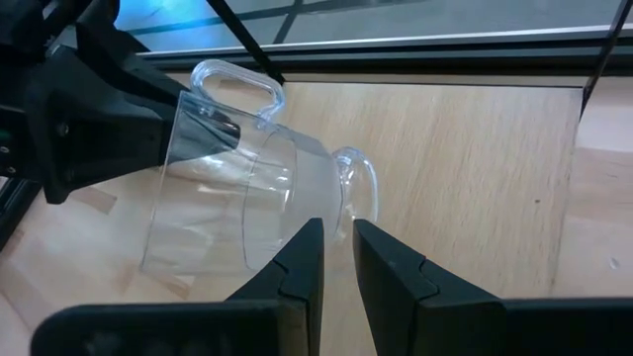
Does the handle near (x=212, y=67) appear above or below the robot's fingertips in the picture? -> The handle near (x=212, y=67) appears above the robot's fingertips in the picture.
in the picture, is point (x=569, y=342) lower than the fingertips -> Yes.
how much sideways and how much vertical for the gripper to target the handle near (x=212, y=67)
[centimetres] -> The lateral and vertical move bringing the gripper in line with the handle near (x=212, y=67) is 5.9 centimetres to the left and 5.1 centimetres up.
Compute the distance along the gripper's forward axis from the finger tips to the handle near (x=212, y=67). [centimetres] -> Depth-wise, along the approach, the handle near (x=212, y=67) lies in front of the fingers by 6.4 centimetres.
